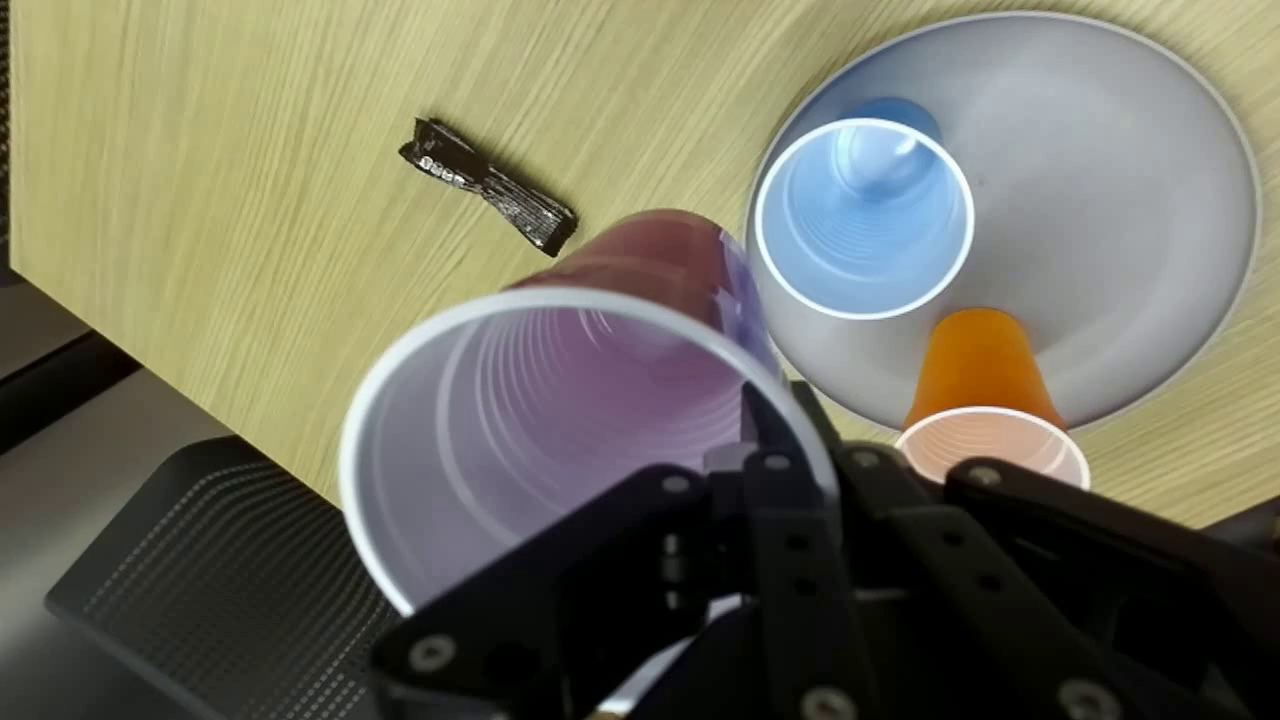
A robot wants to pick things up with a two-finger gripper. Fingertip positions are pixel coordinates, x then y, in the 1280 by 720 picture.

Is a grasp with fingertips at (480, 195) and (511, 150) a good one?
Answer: Yes

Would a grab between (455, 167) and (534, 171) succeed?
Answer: No

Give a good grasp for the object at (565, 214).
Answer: [[483, 206], [505, 129]]

